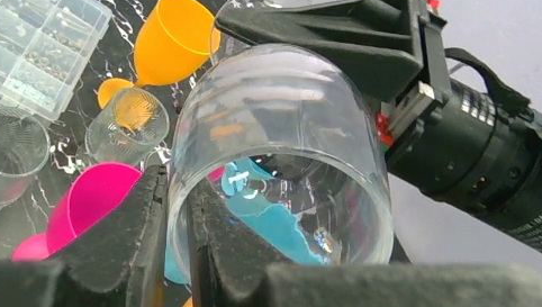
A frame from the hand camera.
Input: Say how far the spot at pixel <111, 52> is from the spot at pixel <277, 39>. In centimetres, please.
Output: Somewhere around 50.5cm.
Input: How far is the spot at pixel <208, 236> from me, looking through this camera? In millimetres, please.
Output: About 93mm from the camera.
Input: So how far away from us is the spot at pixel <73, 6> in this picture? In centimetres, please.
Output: About 58.3cm.
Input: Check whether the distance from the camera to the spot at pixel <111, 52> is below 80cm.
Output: yes
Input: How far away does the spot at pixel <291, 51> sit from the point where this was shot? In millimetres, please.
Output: Maybe 157mm.
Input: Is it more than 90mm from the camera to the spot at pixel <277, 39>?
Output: yes
